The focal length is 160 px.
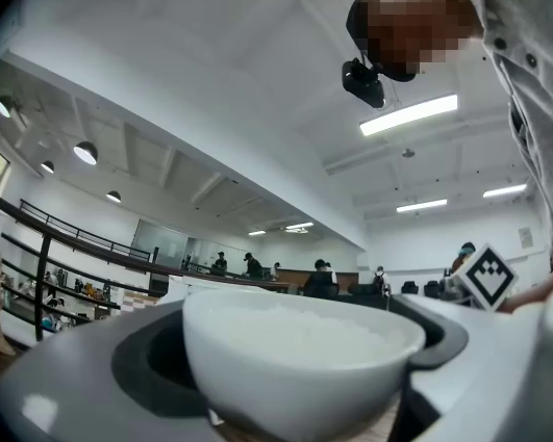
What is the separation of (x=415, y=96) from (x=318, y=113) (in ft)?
5.354

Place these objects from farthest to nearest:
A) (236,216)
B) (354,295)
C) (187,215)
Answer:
(236,216) → (187,215) → (354,295)

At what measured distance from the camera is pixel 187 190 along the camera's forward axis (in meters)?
5.753

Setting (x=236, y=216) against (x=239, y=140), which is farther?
(x=236, y=216)

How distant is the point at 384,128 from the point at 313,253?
4735 millimetres

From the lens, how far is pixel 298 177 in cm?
261.9

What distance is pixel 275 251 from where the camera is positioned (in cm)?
634.4

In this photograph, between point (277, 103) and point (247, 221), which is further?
point (247, 221)

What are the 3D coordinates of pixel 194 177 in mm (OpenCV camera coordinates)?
(-2751, -1434, 4926)

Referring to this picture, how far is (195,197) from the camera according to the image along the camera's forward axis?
19.709 ft

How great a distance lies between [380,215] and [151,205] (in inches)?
322.51

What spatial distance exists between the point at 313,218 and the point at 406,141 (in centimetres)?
233.6

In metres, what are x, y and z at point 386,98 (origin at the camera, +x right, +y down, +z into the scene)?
(1.623, -1.907, 1.670)

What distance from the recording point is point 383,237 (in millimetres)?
4459

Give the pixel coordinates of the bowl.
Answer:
[296,367]

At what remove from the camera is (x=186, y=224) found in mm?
6049

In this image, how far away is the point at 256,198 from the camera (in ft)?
16.980

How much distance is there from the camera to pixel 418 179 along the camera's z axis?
2949 millimetres
